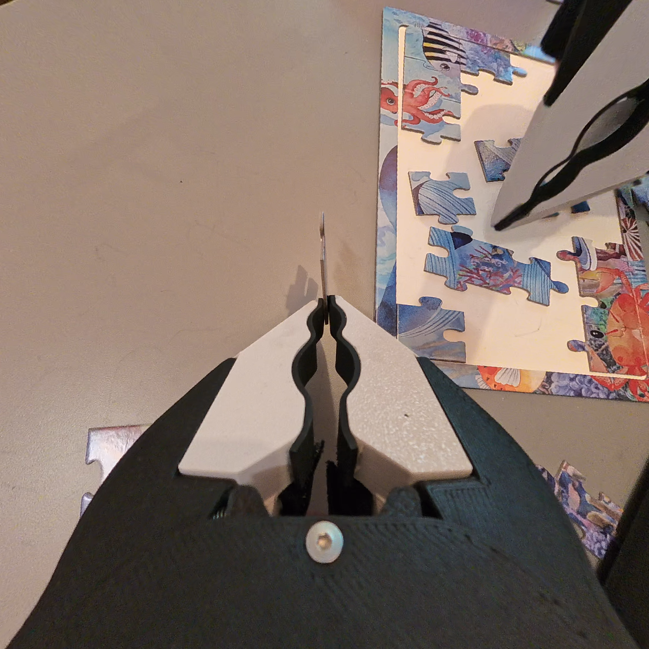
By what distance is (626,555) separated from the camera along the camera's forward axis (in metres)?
0.169

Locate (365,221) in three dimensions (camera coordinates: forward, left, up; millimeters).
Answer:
(204, -28, 69)

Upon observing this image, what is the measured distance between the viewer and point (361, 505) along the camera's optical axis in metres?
0.161

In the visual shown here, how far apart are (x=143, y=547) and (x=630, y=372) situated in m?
0.291

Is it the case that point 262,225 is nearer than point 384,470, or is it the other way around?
point 384,470

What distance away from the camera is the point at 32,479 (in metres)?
0.141

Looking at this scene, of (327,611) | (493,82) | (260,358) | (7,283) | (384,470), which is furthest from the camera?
(493,82)

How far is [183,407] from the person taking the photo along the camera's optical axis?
0.078 meters

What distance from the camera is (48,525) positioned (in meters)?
0.138

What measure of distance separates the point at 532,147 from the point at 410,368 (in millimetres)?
140

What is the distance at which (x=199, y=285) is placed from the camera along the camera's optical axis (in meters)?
0.176

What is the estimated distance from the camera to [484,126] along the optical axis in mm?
242

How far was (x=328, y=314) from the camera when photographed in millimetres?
141

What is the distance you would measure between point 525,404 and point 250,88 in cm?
28.0

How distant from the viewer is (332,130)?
217 mm

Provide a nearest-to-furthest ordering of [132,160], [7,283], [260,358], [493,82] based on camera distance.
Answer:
[260,358], [7,283], [132,160], [493,82]

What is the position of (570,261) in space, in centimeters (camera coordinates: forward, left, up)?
(22.6, -18.4, 4.7)

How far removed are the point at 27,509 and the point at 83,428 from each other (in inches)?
1.55

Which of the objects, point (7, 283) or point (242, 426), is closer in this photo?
point (242, 426)

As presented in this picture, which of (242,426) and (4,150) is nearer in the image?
(242,426)

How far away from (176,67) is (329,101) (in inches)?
4.07

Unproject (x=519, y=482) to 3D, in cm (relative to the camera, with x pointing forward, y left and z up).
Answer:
(6.0, -4.0, -3.2)

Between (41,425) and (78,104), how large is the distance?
7.42 inches
